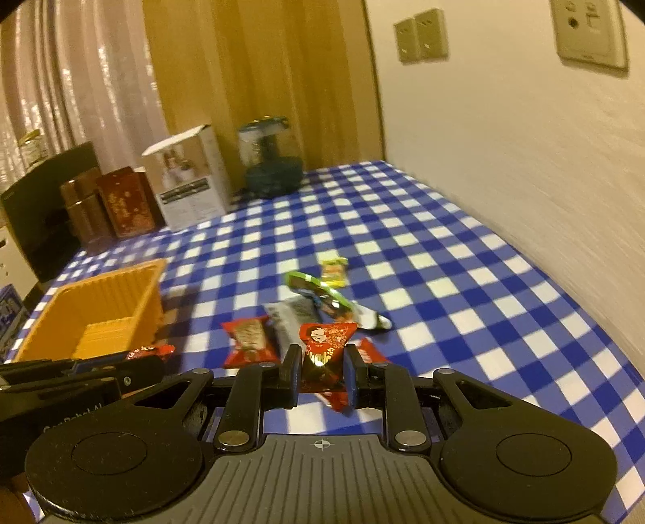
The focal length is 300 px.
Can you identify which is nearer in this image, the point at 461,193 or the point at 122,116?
the point at 461,193

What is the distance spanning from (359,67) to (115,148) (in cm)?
137.6

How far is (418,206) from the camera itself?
0.483 metres

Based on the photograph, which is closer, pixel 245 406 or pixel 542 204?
pixel 245 406

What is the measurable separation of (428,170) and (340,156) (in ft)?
0.837

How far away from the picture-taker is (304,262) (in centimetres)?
39.9

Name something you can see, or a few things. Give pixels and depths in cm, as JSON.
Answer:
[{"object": "red packet", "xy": [248, 341], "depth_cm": 26.3}, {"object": "small yellow candy", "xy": [333, 270], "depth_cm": 35.6}]

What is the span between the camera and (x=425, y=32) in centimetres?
34.9

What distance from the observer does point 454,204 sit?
1.518ft

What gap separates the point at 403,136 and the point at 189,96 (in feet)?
1.616

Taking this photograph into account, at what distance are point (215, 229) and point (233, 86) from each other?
0.341 metres

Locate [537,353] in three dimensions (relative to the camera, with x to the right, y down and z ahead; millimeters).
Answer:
(194, 67, 215)

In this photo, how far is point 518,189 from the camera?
309 mm

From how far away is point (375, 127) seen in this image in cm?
67.9

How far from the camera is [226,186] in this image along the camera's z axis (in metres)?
0.635

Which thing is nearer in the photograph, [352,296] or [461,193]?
[352,296]

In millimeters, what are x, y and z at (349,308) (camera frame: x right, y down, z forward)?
(25, 27, 277)

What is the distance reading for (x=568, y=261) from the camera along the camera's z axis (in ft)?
0.832
